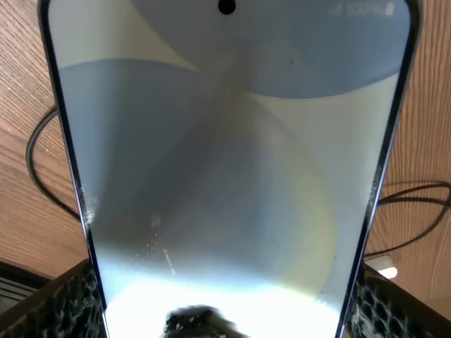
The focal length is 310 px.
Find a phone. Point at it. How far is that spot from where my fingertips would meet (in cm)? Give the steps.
Where the fingertips would meet: at (226, 277), depth ≈ 9.5 cm
Phone: at (230, 97), depth ≈ 6.2 cm
Forward = object depth - fingertip depth = 6.2 - 9.5 = -3.3 cm
Right of the fingertips ≈ 0.1 cm
Down from the fingertips ≈ -4.8 cm
Distance = √(forward² + right² + down²) = √((-3.3)² + 0.1² + (-4.8)²) = 5.8 cm
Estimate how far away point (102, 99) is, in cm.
6.3
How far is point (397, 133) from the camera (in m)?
0.30
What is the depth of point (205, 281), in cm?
8.3
